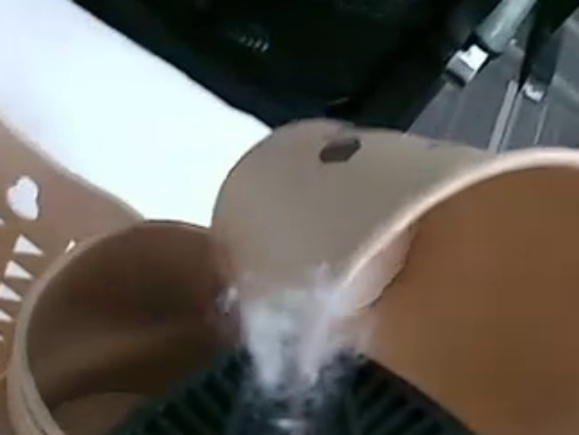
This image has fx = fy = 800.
I need the depth offset of the point at x=472, y=122 relative to the point at x=394, y=73, please. Use centimetres. Tell me briefly.
85.5cm behind.

Would the point at x=515, y=118 be farther from the viewpoint than the point at x=81, y=163? Reply YES or NO.
YES

What's the range from the camera to the point at x=538, y=77 (centimetres)? Tell me briefly.
Its depth is about 182.3cm.

Estimate depth: the point at x=70, y=123. Use centimetres. Tell me briefly.
Around 42.8cm.

What's the distance to the point at x=38, y=82 from the camera position (centimetres)? Tell me briefly.
I'd estimate 43.3cm.

distance the point at x=70, y=123 and the point at x=38, y=82
Use centimetres. Tell me briefly.
About 2.8cm, straight-line.

Measure how far the point at x=81, y=163 and the point at x=394, y=73 are from each other. Use centimetres. Tell me briefly.
It comes to 46.1cm.

